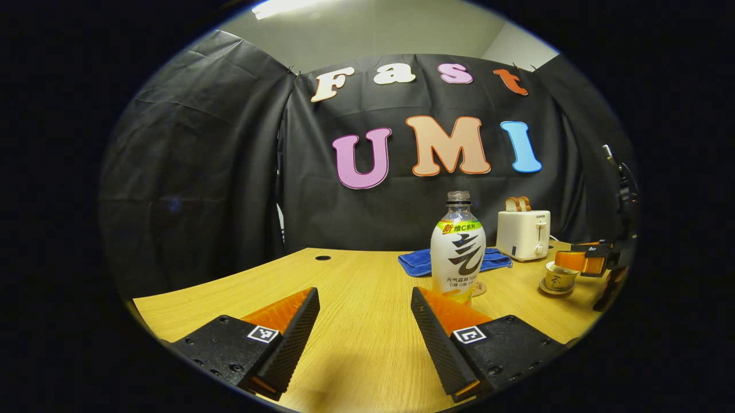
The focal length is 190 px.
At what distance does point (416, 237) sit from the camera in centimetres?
69.2

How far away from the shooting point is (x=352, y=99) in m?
0.769

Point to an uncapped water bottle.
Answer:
(458, 246)

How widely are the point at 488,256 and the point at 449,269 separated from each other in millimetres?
335

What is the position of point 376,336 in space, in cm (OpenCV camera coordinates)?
(1.2, 19.5, 19.3)

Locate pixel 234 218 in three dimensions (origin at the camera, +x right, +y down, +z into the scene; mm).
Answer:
(-534, 39, 599)

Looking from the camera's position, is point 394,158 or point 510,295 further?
point 394,158

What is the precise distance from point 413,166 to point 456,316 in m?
0.678

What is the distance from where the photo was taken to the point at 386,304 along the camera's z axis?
0.945 feet

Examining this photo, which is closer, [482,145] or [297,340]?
[297,340]

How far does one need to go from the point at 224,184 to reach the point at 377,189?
0.625m

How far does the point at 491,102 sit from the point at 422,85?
366mm

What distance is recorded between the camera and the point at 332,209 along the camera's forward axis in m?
0.773

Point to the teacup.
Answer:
(558, 280)

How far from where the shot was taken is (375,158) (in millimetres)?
731

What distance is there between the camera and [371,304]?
28.7 centimetres

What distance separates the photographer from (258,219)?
68.7cm

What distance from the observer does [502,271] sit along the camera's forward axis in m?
0.338

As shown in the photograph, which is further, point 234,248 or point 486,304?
point 234,248
